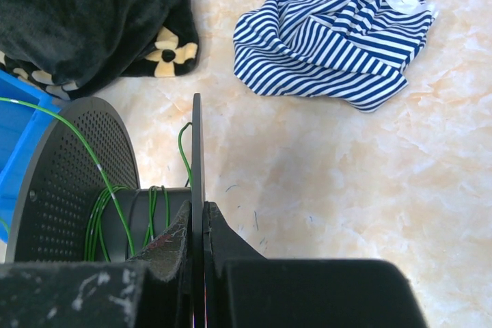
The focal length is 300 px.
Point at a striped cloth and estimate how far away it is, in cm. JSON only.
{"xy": [334, 48], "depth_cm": 33.5}
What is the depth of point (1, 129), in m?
0.510
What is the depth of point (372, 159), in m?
0.340
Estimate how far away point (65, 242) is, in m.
0.133
